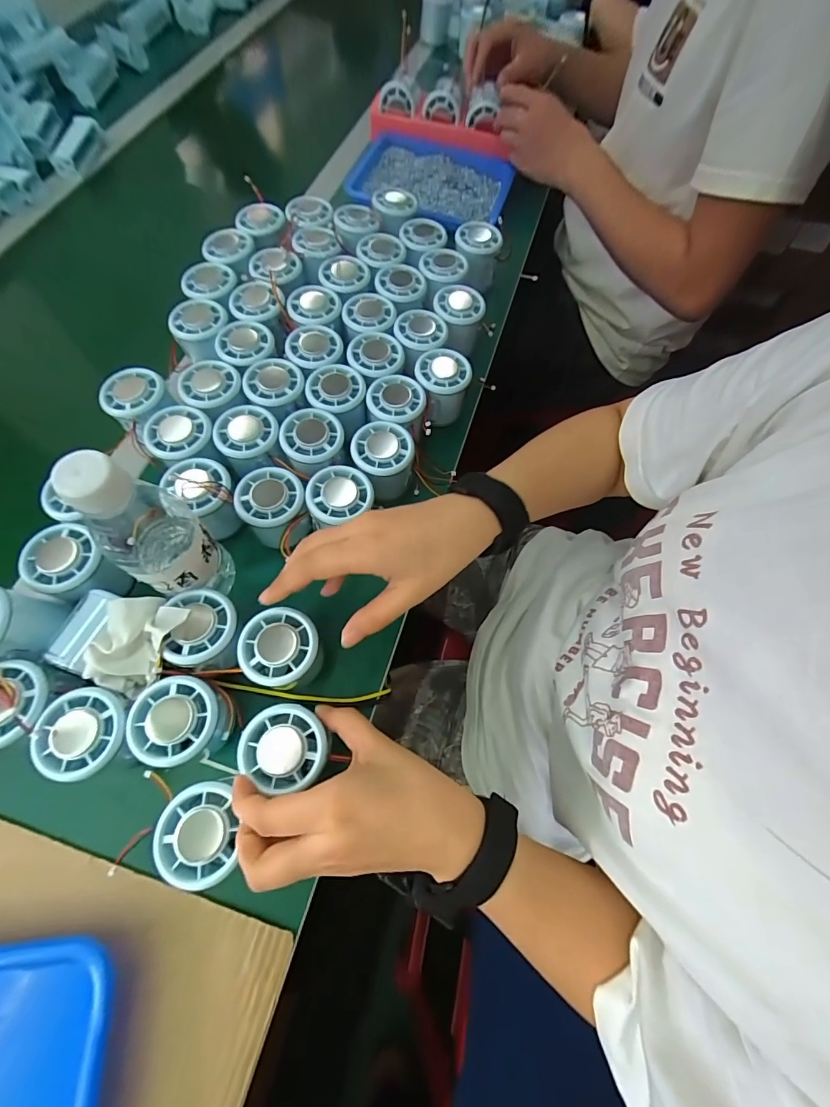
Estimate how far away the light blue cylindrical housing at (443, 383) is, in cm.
44.7
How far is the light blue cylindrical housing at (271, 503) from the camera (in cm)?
38.2
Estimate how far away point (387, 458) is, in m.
0.38
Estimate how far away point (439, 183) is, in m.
0.59
